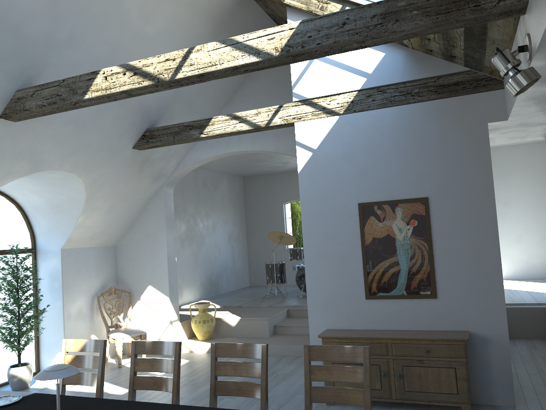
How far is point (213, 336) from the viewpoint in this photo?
806cm

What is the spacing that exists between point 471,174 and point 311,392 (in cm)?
281

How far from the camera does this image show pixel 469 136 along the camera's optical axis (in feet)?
15.7

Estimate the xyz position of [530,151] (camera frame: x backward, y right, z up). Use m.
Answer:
(-10.30, 5.60, 1.16)

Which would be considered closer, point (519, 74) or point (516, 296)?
point (519, 74)

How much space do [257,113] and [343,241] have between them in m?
1.85

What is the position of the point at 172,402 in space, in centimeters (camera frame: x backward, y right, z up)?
(-363, -77, -151)

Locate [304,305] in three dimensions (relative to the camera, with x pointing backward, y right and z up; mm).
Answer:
(-8587, 566, -1825)

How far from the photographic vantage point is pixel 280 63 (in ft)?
11.9

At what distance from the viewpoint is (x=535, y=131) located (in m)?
5.33

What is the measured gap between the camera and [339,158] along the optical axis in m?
5.30

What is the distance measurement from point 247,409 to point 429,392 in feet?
6.07

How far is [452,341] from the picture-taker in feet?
14.7

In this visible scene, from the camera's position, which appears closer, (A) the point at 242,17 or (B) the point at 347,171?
(B) the point at 347,171

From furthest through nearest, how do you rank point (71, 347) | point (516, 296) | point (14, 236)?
point (516, 296) > point (14, 236) > point (71, 347)

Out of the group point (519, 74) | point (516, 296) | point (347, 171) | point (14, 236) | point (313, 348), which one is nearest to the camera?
point (519, 74)

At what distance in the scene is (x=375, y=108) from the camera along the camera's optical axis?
17.0 ft

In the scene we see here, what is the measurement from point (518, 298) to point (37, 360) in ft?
24.8

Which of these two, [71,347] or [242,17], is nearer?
[71,347]

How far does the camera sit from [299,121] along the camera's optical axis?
5519mm

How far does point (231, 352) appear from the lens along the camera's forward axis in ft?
11.7

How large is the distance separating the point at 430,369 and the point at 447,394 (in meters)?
0.26

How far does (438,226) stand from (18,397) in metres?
4.00
